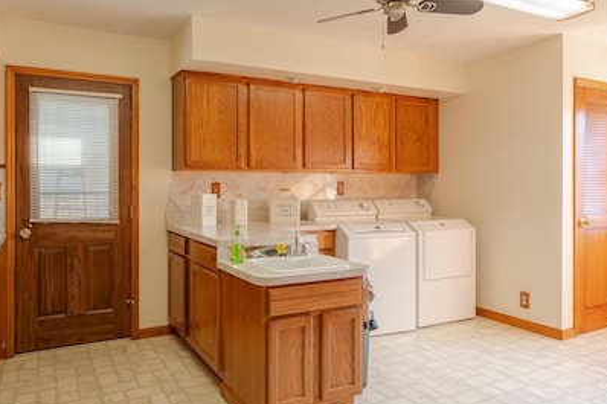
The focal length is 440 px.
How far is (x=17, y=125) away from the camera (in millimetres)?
3214

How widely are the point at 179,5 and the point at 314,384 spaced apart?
262 centimetres

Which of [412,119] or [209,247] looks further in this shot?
[412,119]

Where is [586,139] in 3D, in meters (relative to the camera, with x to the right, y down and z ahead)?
(2.42, -0.54, 4.08)

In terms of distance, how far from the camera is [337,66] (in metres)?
3.92

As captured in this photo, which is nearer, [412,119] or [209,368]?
[209,368]

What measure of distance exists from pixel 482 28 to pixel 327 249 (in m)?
2.20

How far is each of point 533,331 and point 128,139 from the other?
389 centimetres

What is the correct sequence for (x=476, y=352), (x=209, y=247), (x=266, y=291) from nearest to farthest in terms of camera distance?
1. (x=266, y=291)
2. (x=209, y=247)
3. (x=476, y=352)

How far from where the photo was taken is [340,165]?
4.29 m

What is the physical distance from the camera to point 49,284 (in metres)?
3.34

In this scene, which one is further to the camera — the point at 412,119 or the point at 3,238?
the point at 412,119

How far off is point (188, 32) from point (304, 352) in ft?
8.05

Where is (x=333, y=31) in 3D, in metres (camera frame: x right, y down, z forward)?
(0.23, -1.40, 3.67)

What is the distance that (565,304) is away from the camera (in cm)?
393

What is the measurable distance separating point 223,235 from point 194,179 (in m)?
1.13

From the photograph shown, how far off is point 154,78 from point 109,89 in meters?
0.40

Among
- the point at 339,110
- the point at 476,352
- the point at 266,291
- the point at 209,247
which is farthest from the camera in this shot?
the point at 339,110

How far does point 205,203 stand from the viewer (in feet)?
11.3

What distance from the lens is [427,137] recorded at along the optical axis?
491 centimetres

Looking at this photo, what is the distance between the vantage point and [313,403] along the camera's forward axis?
240 cm

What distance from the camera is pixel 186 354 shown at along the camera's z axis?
335 cm

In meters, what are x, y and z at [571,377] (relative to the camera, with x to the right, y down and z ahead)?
(1.79, 1.18, 3.17)
